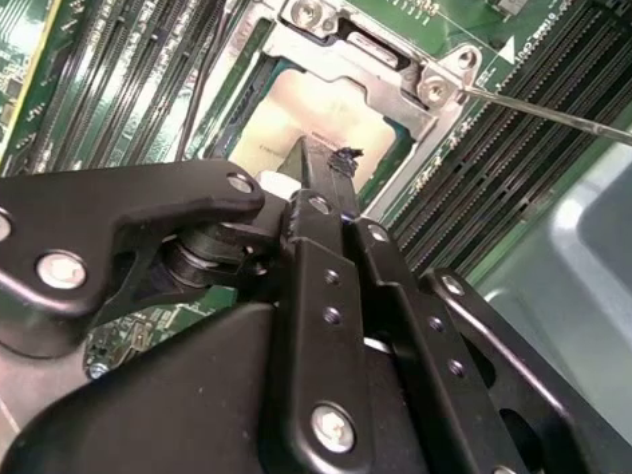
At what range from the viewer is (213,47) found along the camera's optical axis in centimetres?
15.2

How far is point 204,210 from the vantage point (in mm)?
98

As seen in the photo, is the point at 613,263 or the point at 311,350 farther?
the point at 613,263

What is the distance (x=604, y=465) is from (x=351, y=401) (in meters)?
0.05

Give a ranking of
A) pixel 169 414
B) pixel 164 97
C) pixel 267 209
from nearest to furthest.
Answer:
1. pixel 169 414
2. pixel 267 209
3. pixel 164 97

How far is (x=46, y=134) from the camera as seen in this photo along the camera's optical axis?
158mm

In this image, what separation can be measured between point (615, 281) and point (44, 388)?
165 millimetres

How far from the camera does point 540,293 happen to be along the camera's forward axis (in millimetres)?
189

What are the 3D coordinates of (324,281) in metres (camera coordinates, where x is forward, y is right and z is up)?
(0.091, 0.001, -0.008)

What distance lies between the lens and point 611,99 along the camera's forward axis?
17.3 cm

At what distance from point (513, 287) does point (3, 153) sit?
0.568ft

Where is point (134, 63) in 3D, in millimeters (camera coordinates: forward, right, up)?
(151, -54, 52)

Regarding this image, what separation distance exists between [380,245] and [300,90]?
5.9 centimetres

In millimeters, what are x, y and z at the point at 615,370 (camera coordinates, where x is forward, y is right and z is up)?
(156, 83, -37)

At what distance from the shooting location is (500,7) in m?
0.15

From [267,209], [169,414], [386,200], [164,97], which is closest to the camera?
[169,414]

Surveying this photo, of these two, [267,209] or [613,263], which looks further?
[613,263]

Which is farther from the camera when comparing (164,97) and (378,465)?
(164,97)

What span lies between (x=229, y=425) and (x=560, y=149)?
15.9 centimetres

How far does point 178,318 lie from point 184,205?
0.13 m

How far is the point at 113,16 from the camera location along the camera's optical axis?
0.14 metres

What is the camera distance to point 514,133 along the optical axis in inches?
6.89

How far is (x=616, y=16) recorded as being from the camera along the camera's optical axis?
0.507 ft
